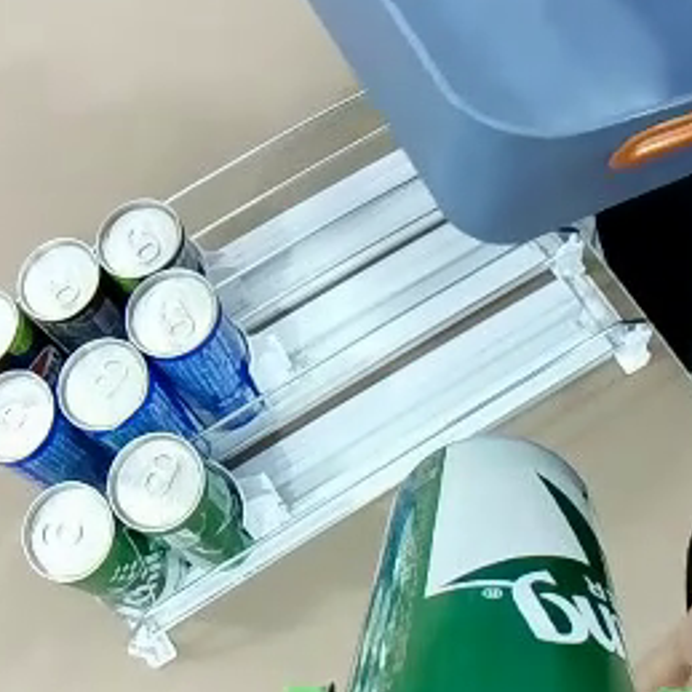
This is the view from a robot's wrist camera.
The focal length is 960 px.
Going by the picture, should the green aluminium drink can seen at [169, 492] be shifted left or right to make it less off-centre?
Right.
If you covered the right half of this photo with your hand, would most of the green aluminium drink can seen at [169, 492] still be visible?
Yes.
